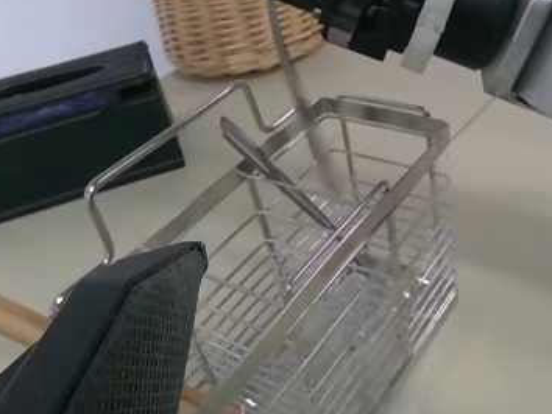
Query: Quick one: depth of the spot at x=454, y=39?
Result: 23 centimetres.
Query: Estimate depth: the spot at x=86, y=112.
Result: 54 centimetres.
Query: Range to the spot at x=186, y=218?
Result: 27 centimetres.
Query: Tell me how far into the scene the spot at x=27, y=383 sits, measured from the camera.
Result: 6 centimetres.
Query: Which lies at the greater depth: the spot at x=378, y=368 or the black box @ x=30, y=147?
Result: The black box @ x=30, y=147.
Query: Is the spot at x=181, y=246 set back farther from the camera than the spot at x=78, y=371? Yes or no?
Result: Yes.
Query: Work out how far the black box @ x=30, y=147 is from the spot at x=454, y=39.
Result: 41 centimetres.
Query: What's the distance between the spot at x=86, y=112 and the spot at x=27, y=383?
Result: 50 centimetres.
